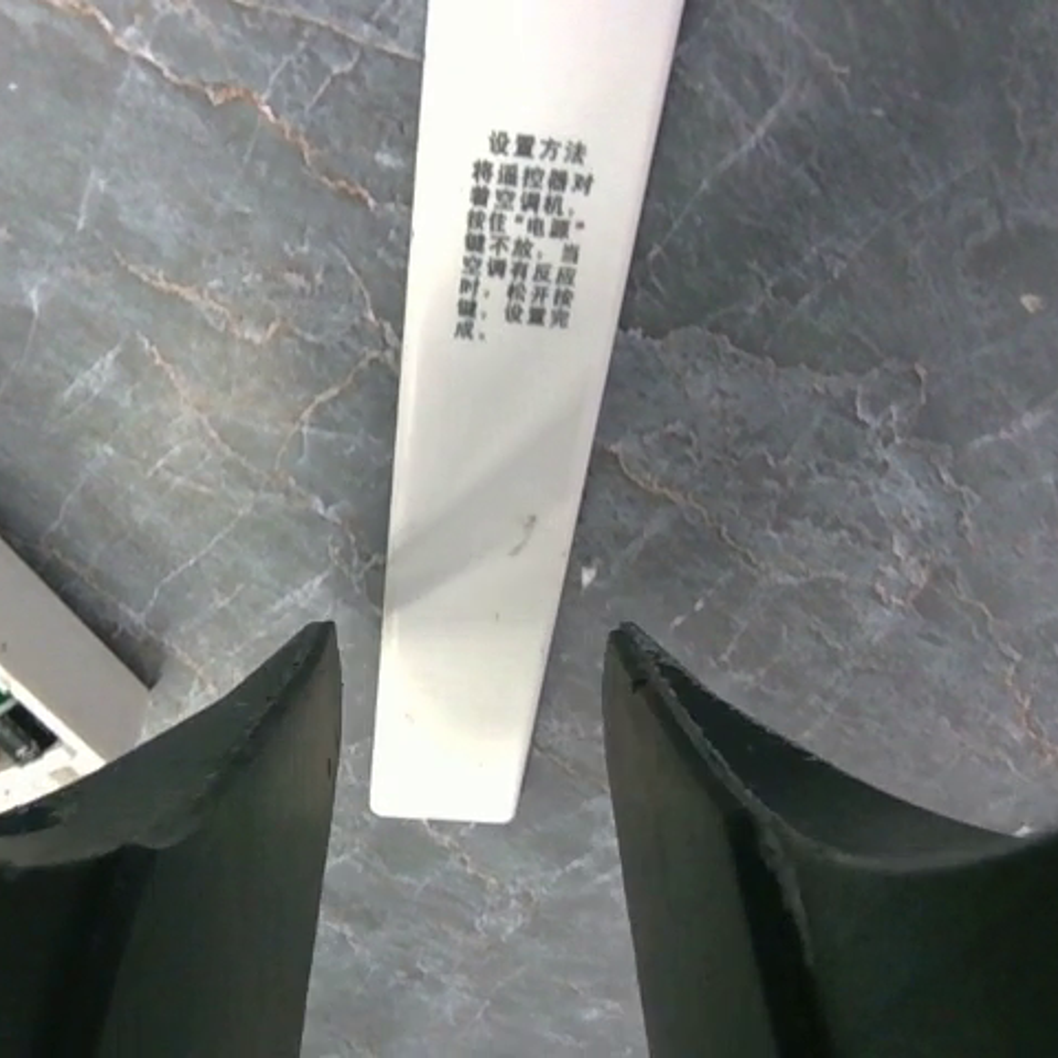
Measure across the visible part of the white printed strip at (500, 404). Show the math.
Real size ≈ 2.8 cm
Edge pixels: (399, 395), (596, 414)
Apparent size = sqrt((596 - 399)^2 + (414 - 395)^2) = 198 px
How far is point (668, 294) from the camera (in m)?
0.13
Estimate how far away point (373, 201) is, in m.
0.12
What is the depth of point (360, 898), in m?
0.21
